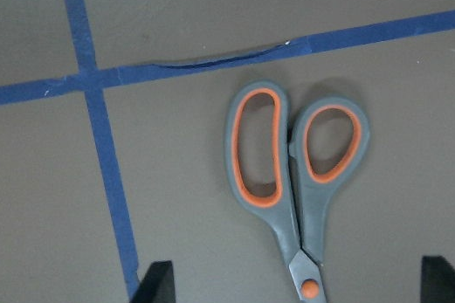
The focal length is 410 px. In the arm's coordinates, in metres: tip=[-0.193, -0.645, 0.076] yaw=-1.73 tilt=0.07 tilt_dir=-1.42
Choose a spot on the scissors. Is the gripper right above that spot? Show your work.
Scissors: at (300, 250)
Where the gripper would land: (280, 219)
Gap right in the picture: about 0.011 m
Gap up in the picture: about -0.018 m
Picture right, in the arm's axes = (cos(yaw), sin(yaw)) = (cos(-1.73), sin(-1.73)) = (-0.159, -0.987)
Picture up, in the arm's axes = (-sin(yaw), cos(yaw)) = (0.987, -0.159)
Move = gap right * picture right + gap up * picture up = 0.011 * (-0.159, -0.987) + (-0.018) * (0.987, -0.159) = (-0.020, -0.008) m
New position = tip + move = (-0.193, -0.645) + (-0.020, -0.008) = (-0.213, -0.653) m
Length of the move = sqrt((-0.020)^2 + (-0.008)^2) = 0.022 m
Lined up (within 0.02 m)? 0.022 >= 0.02, so no
